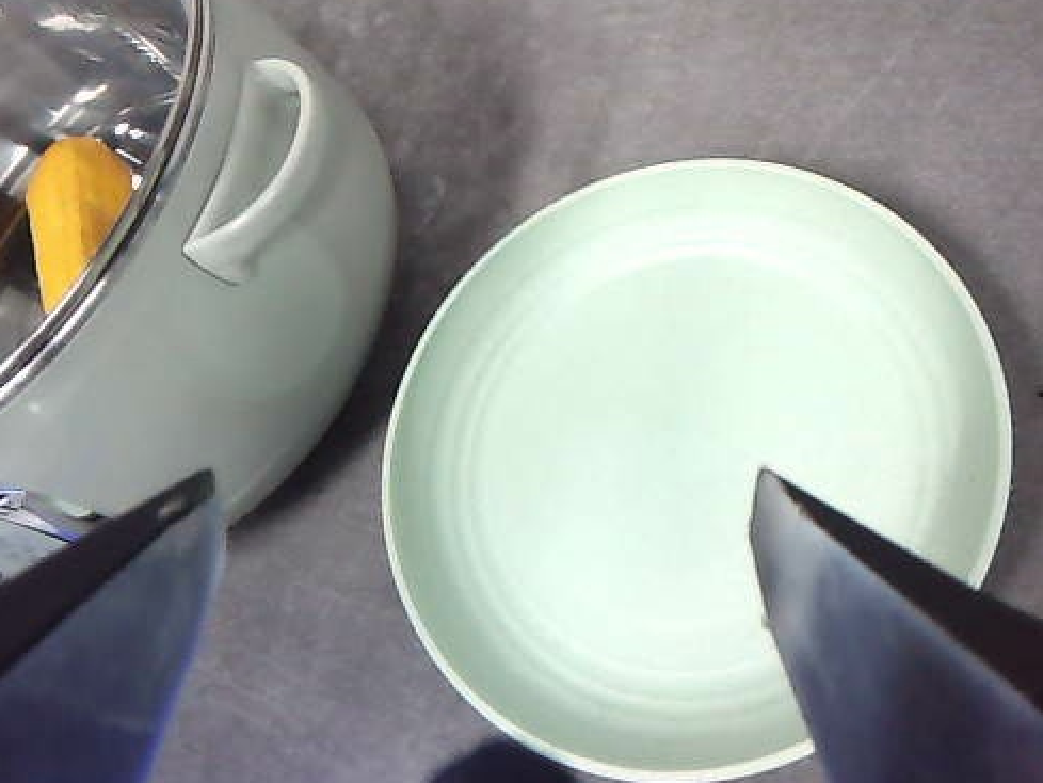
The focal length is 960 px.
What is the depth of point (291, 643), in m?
0.08
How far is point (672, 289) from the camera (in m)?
0.34
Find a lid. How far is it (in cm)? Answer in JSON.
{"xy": [60, 33], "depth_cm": 40.1}
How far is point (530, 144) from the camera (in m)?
0.41
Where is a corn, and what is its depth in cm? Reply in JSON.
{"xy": [79, 182], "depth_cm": 40.1}
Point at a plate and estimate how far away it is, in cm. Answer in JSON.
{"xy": [696, 323], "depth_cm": 33.5}
